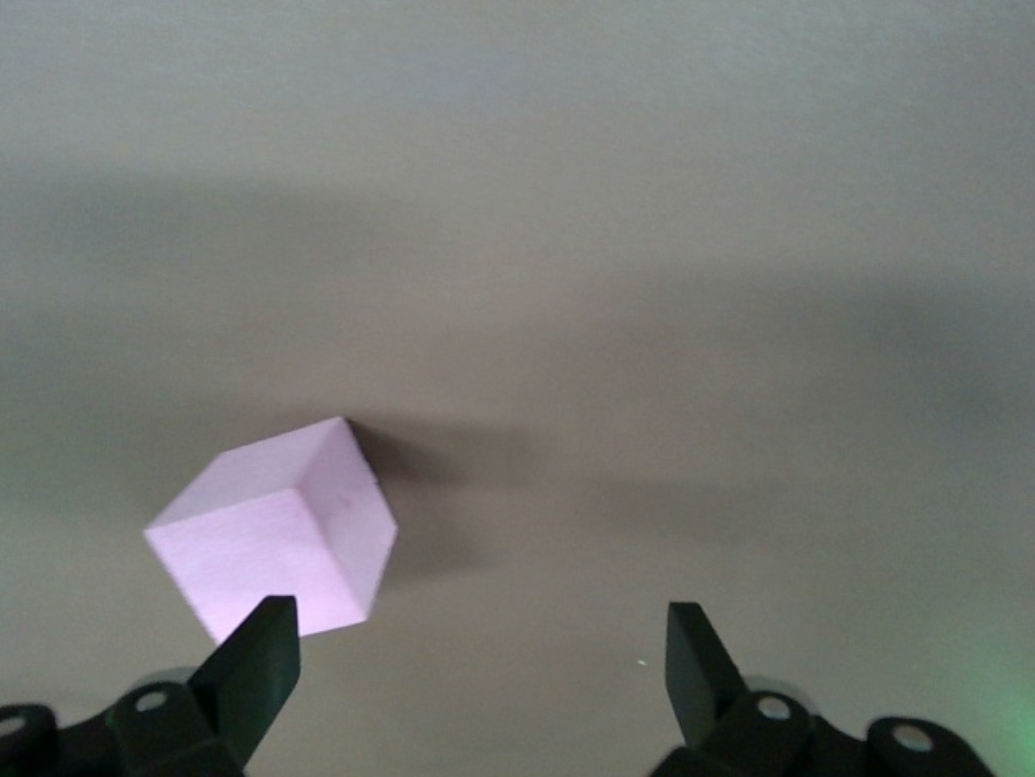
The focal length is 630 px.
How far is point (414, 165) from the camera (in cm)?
22.3
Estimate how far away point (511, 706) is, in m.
0.334
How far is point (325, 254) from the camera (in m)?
0.236
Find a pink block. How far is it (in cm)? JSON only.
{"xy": [285, 513], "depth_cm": 21.0}
